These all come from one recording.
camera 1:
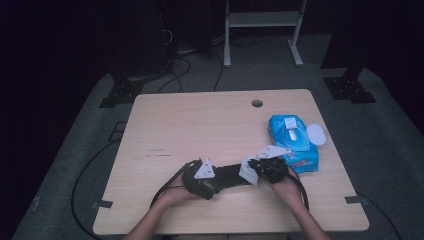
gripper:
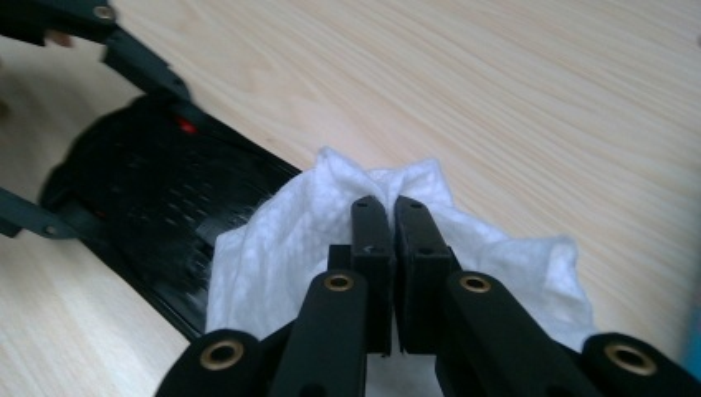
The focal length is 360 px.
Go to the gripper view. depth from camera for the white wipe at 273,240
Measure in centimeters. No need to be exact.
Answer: Approx. 10 cm
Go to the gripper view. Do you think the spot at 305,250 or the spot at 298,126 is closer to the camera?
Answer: The spot at 305,250
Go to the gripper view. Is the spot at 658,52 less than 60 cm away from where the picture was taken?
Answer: Yes
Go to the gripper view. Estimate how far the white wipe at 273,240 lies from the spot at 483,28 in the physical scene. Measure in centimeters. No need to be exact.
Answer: Approx. 24 cm
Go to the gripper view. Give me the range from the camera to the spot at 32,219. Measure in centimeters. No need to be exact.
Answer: Approx. 13 cm
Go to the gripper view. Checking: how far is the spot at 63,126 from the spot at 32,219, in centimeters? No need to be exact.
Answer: Approx. 9 cm
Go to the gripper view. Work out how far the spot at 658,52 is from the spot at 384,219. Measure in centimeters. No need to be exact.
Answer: Approx. 30 cm
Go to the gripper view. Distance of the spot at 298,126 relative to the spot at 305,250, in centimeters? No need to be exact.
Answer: Approx. 12 cm
